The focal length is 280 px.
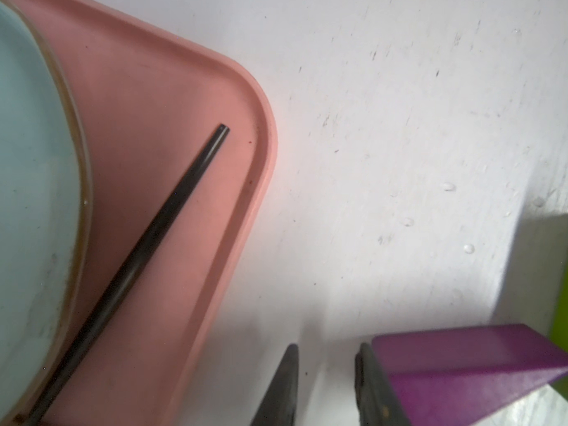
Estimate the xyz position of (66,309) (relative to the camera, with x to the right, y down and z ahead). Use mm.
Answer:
(-77, 32, 116)

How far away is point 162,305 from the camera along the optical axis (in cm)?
13.2

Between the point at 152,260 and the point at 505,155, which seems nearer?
the point at 505,155

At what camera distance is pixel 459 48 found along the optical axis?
4.03 inches

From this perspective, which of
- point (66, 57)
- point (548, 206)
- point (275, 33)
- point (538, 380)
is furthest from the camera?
point (66, 57)

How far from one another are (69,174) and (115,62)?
5.3 cm

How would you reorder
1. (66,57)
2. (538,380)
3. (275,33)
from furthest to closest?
(66,57) > (275,33) > (538,380)

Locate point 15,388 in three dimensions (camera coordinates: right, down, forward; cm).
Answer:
(-9.8, 6.1, 12.5)

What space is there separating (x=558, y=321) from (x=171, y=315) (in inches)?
6.05

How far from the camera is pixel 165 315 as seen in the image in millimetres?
132

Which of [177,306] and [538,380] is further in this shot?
[177,306]

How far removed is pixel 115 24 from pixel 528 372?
0.658 ft

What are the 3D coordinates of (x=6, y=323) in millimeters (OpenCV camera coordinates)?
(-114, 43, 140)

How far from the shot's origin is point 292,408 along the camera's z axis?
0.078 metres

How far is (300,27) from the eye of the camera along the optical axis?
0.120 meters

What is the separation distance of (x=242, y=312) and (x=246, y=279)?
13mm

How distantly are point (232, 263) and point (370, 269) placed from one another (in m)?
0.059

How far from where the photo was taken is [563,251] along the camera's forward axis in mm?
92

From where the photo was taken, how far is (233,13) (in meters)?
0.128

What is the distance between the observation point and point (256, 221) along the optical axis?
0.125 m

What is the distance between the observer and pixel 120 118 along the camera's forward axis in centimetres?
13.8

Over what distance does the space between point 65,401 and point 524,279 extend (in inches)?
7.87
